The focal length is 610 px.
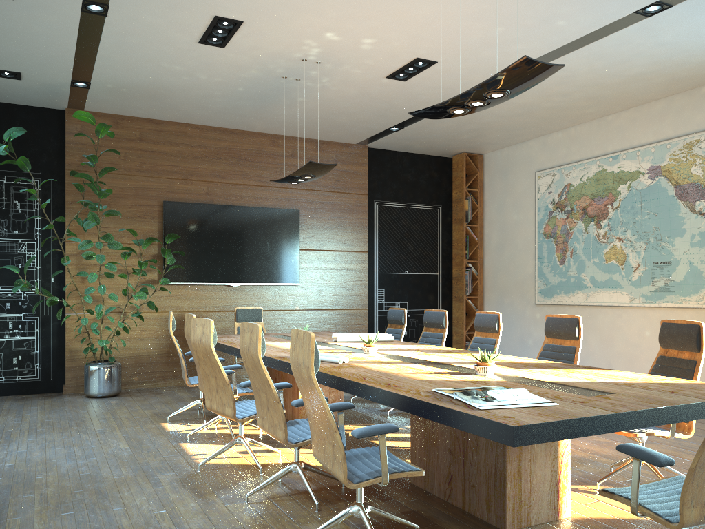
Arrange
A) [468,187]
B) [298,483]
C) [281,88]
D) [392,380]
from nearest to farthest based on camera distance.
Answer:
1. [392,380]
2. [298,483]
3. [281,88]
4. [468,187]

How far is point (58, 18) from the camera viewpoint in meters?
5.34

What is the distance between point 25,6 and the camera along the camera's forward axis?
16.8 ft

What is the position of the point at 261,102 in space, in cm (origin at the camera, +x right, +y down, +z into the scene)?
(-114, -240, 770)

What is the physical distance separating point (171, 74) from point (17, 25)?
1.59m

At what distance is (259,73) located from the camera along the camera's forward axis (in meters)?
6.69

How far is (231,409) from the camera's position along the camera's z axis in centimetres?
438

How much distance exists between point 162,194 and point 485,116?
4.59 m

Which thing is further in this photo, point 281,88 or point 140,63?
point 281,88

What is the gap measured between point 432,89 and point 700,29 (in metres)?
2.78

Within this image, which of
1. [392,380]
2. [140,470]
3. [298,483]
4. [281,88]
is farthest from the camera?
[281,88]

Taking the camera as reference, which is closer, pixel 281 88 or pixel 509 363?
pixel 509 363

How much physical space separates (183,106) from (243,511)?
19.1ft

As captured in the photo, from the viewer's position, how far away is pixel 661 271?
7541 mm

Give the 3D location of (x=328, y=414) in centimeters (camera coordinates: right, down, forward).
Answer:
(-12, 57, 288)

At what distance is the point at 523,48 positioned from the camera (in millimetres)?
6009

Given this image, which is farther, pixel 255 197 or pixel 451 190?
pixel 451 190

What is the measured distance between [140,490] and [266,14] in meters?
3.96

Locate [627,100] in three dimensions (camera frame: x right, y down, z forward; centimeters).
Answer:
(344, -240, 762)

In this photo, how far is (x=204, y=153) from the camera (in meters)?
8.76

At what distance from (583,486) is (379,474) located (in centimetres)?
188

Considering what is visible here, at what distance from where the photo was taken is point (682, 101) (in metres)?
7.32

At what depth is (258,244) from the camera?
9.06 m
